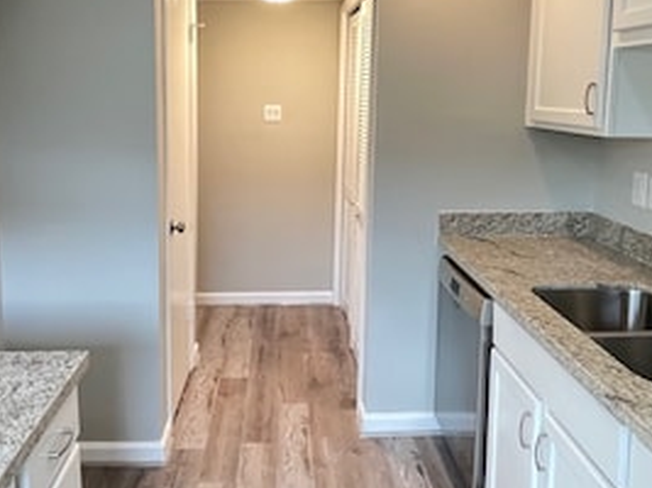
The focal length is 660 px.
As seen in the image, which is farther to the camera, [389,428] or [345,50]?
[345,50]

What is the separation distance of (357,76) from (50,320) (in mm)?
1915

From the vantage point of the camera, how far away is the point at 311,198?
15.9 feet

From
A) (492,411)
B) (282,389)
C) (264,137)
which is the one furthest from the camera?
(264,137)

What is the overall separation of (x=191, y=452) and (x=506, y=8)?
237 cm

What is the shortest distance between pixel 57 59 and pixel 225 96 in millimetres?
2121

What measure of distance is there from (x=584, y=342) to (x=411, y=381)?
1.47m

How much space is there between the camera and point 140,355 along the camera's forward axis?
2.82 meters

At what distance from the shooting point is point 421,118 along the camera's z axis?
282 centimetres

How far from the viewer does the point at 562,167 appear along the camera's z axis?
2.91 meters

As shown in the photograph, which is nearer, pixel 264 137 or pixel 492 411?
pixel 492 411

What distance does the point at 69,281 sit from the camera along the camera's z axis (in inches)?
107

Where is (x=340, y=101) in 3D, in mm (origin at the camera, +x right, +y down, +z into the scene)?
(94, -995, 4417)

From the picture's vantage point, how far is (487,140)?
2863mm

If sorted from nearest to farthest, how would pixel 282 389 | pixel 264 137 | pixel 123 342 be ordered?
1. pixel 123 342
2. pixel 282 389
3. pixel 264 137

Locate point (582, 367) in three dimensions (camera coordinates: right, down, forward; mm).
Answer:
(591, 273, 1604)

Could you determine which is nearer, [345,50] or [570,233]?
[570,233]

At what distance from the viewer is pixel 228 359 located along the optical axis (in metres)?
4.02

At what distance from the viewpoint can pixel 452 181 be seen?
2.89 m

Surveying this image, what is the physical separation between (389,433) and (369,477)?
0.33 meters

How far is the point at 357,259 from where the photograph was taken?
3.59 meters

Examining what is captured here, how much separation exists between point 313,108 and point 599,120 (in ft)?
8.78

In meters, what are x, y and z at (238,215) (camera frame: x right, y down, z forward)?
(-0.65, -0.23, 4.82)
